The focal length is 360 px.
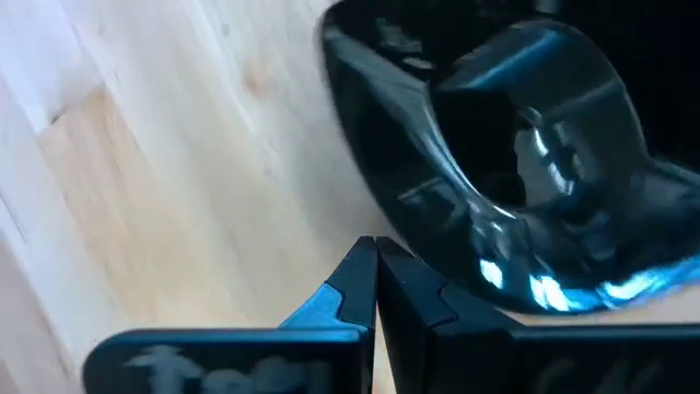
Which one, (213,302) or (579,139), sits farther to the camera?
(213,302)

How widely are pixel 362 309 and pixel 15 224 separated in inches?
7.04

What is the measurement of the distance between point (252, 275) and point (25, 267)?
0.383ft

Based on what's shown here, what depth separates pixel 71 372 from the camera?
0.533 ft

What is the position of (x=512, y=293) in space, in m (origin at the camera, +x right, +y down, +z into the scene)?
(0.046, 0.028, 0.100)

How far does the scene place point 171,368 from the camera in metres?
0.03

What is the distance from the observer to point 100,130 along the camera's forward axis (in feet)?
0.45

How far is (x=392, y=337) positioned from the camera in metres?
0.09

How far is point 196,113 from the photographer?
125mm

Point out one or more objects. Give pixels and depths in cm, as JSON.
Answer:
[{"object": "glossy plate", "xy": [514, 164], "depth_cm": 9.7}]

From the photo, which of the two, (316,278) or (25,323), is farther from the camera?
(25,323)

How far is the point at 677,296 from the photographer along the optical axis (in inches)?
3.66

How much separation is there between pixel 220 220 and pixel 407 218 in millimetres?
68

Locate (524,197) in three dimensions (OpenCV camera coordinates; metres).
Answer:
(0.049, 0.001, 0.098)

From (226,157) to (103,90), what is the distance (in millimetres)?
59

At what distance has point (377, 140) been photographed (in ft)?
0.34

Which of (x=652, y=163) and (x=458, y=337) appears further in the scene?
(x=652, y=163)

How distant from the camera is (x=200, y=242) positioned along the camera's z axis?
133 mm
